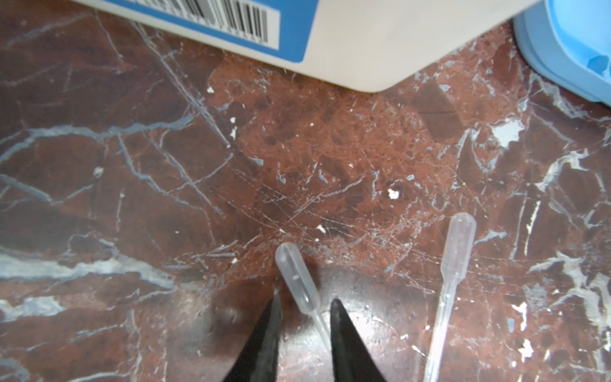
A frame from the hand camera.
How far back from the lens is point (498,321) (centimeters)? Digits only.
12.7
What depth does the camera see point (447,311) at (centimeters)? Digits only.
11.9
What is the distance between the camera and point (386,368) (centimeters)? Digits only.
11.7
